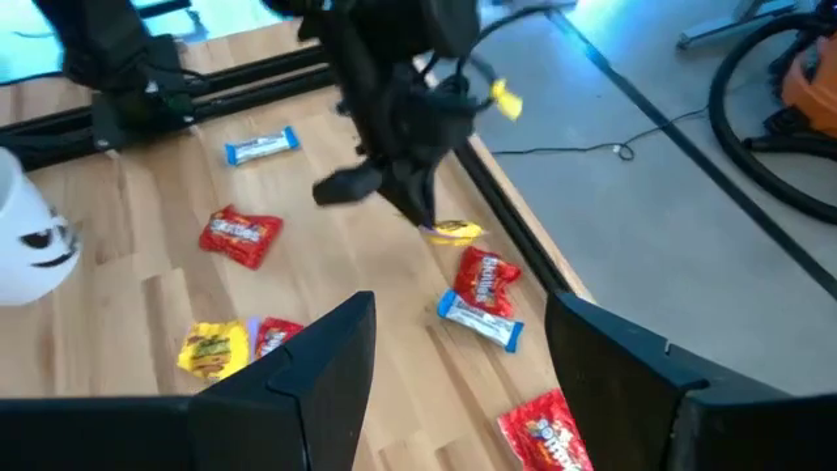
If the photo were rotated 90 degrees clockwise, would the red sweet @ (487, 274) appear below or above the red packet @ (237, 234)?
below
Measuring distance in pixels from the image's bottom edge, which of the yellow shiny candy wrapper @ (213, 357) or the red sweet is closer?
the yellow shiny candy wrapper
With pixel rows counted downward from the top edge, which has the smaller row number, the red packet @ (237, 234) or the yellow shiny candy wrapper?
the red packet
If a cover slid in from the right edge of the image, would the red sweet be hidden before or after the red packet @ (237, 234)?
before
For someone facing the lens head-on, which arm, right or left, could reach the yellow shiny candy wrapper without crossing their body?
right
